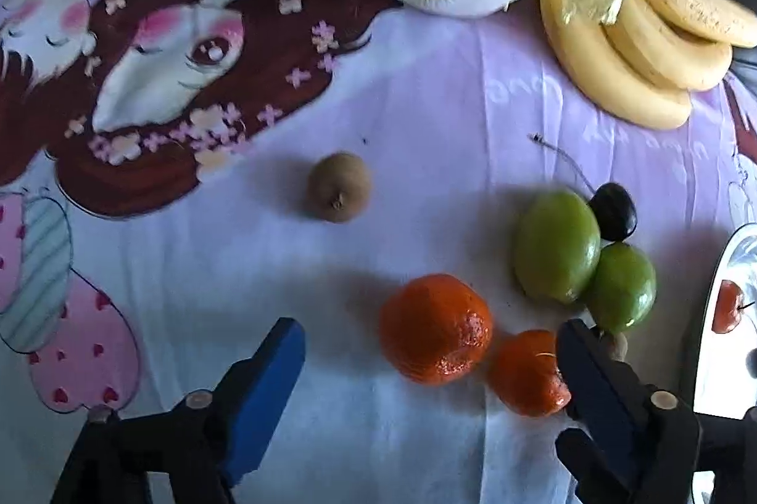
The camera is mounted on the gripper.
Camera-to-large tangerine range? Tell me briefly. 119 mm.
Between the brown longan at (339, 186) and the large tangerine at (436, 328), what's the distance? Answer in a sentence. It's about 61 mm.
The large tangerine: how wide? Tell me briefly. Around 40 mm across.
Is the brown longan small enough across to fit a 11 mm opening? Write 1 for yes and 0 for no. 0
I need to know which of the brown longan and the dark cherry is farther from the camera. Answer in a sentence. The dark cherry, it's more distant.
